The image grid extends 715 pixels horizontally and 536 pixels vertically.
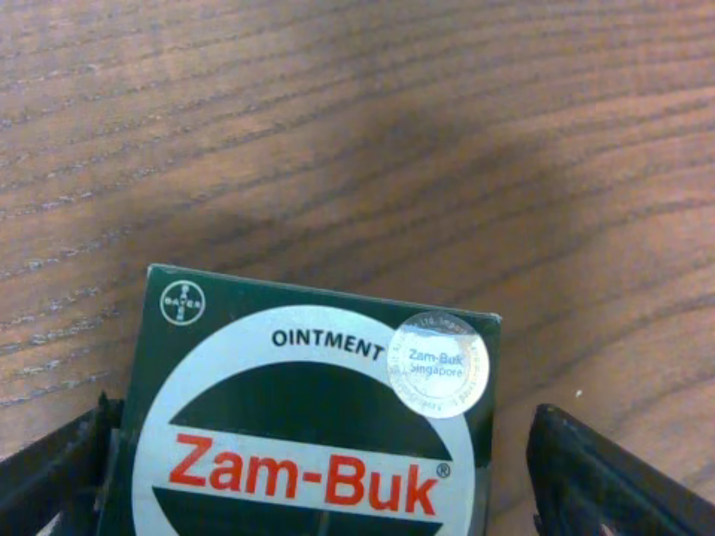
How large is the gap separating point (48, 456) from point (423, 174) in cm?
9.2

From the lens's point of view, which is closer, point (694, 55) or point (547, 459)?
point (547, 459)

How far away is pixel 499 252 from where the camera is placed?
11.5 cm

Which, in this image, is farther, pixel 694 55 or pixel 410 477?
pixel 694 55

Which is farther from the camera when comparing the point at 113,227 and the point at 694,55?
the point at 694,55

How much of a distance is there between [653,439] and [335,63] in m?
0.114

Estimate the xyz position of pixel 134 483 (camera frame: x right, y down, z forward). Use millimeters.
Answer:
(-34, 33, 72)

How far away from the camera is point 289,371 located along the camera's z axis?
77mm

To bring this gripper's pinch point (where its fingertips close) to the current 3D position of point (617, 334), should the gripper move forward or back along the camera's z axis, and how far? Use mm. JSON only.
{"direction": "forward", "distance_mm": 20}

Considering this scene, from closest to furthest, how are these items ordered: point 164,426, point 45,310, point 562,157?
1. point 164,426
2. point 45,310
3. point 562,157

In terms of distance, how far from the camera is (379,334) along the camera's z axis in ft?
0.260

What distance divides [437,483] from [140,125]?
9.8 centimetres

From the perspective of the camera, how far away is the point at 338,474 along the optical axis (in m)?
0.075

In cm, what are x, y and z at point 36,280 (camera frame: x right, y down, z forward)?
(-7.0, 0.3, 10.0)

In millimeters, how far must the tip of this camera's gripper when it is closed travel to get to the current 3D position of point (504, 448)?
40

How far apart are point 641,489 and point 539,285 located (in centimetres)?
5.5

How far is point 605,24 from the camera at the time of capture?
13.0 cm

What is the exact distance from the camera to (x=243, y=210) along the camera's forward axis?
4.28 inches

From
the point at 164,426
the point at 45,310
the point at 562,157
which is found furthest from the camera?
the point at 562,157

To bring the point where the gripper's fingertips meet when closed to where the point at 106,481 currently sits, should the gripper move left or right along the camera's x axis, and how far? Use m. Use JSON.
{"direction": "left", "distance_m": 0.033}

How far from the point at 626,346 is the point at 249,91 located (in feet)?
0.349

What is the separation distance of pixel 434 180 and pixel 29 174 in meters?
0.093

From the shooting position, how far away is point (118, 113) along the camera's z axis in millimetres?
109

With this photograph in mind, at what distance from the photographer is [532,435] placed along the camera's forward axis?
0.320 ft

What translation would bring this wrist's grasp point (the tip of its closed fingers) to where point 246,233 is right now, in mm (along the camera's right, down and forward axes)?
(-19, -42, 13)

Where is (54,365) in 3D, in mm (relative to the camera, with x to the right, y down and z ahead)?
(-64, 21, 98)

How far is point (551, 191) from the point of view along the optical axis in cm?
11.9
